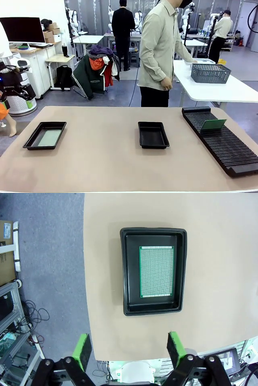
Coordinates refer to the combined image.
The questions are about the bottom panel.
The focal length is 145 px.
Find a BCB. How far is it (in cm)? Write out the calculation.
Location: (156, 272)
Edges: (139, 271), (174, 271)
Span in pixels = 174 - 139 = 35 px
Actual span ≈ 8.1 cm
Distance from the camera = focal length * actual span / span in pixels = 145 * 8.1 / 35 = 33.6 cm
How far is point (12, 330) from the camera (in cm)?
109.1
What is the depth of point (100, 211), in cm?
27.3
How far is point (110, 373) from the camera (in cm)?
62.5
